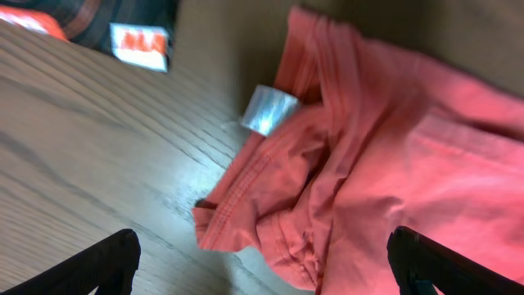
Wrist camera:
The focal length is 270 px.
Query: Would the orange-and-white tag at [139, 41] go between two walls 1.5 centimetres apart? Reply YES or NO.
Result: NO.
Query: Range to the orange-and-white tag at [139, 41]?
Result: That's 16.9 centimetres.
